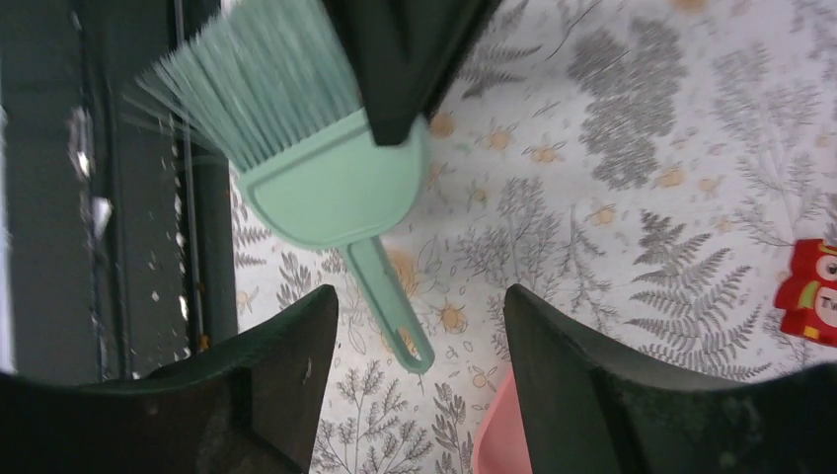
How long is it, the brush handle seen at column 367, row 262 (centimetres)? 7.6 cm.
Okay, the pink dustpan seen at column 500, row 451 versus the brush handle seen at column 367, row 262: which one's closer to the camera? The brush handle.
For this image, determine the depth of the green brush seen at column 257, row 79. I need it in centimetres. 19.1 cm.
